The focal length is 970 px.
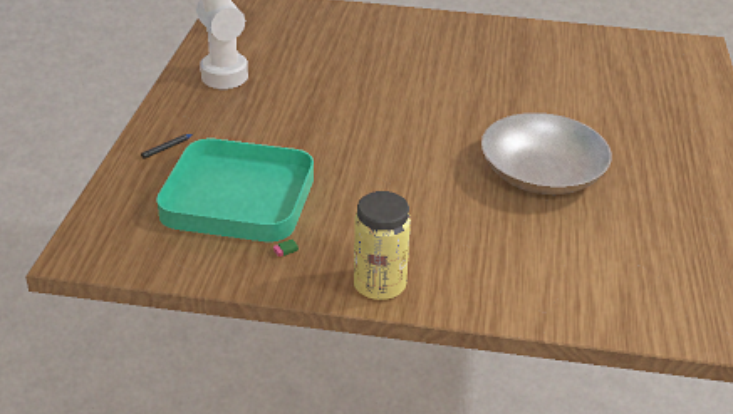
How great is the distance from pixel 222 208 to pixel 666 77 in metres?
0.82

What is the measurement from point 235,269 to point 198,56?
0.57m

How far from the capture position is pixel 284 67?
167.1cm

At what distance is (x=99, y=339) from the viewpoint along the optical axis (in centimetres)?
235.1

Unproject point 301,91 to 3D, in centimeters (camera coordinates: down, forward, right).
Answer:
(-19.3, 161.2, -10.9)

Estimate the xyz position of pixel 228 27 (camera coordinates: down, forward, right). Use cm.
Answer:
(-28.8, 154.7, -22.0)

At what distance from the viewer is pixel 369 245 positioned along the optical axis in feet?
3.83

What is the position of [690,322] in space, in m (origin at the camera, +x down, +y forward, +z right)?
(0.143, 1.205, 0.401)

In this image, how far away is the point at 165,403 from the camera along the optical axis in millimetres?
2204

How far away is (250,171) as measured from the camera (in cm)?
142.6

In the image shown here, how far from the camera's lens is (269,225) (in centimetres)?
129.0

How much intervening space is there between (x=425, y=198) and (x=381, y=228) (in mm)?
252

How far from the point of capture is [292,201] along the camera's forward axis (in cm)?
137.2

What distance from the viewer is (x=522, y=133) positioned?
1.49 metres

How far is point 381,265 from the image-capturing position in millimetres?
1182
